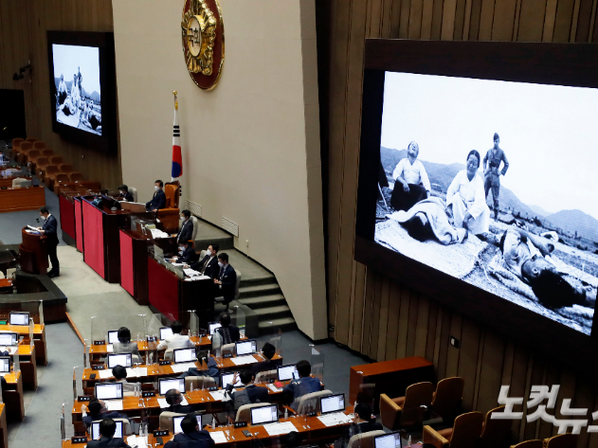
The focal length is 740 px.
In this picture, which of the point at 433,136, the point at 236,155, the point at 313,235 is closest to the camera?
the point at 433,136

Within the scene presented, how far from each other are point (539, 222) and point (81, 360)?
6614mm

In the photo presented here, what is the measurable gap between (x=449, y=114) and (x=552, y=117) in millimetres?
1484

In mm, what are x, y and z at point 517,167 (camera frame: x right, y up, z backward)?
(2217, 576, -7466)

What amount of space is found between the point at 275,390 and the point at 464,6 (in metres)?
4.84

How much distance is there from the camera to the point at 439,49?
8.35 meters

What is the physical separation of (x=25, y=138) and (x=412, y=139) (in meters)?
19.9

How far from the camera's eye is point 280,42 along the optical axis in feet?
36.0

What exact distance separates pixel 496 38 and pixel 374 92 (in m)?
2.04

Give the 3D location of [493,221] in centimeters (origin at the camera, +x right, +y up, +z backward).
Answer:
(206, 3, -782)

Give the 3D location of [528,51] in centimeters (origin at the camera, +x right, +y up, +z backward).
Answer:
(224, 169, -721)

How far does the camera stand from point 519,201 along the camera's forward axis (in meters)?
7.47

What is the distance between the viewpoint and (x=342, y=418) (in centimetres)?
774

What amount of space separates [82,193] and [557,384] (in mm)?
11188

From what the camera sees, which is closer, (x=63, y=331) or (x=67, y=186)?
(x=63, y=331)

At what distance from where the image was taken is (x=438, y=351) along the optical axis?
918cm

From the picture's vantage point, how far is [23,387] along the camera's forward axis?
9.57m

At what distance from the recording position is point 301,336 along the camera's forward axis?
37.7 feet

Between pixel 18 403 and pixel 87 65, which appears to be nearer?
pixel 18 403

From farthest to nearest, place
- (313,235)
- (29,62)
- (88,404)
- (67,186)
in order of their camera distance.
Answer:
(29,62), (67,186), (313,235), (88,404)

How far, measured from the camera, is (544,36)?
23.7ft

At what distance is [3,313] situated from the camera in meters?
10.5
